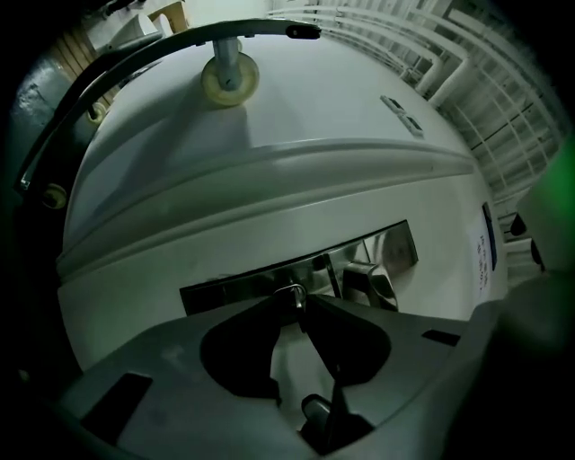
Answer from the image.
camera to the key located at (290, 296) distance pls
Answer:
approximately 13.6 cm
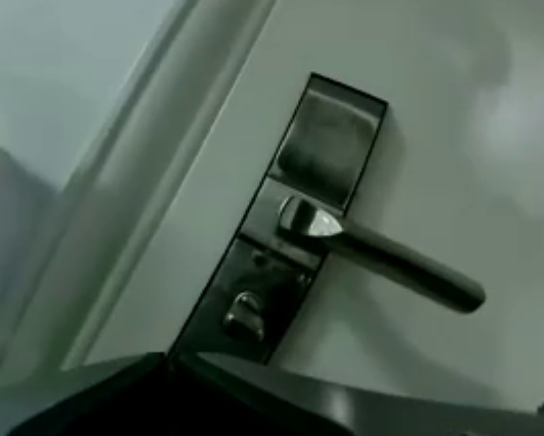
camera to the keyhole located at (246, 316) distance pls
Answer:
approximately 22.3 cm
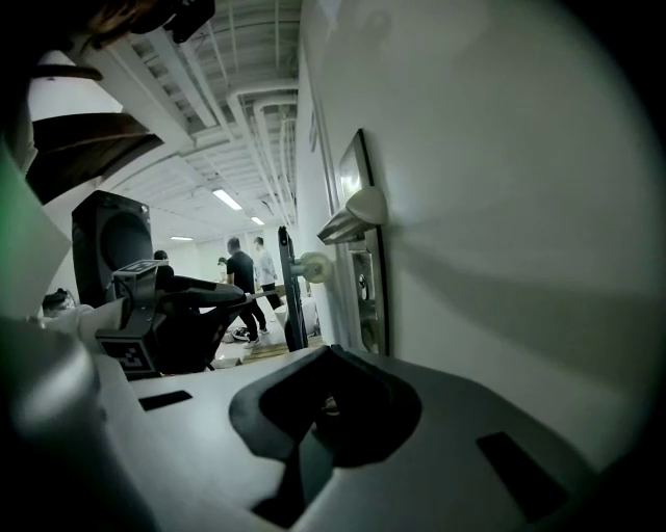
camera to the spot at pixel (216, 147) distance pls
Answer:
approximately 117.9 cm
